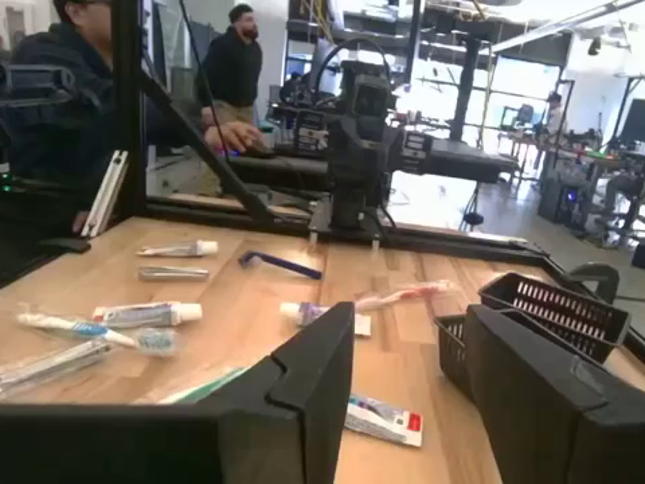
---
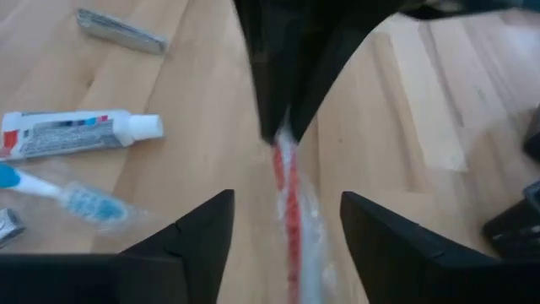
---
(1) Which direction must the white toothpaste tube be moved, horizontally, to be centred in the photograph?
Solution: right
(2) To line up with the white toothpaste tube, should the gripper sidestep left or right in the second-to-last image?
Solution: left
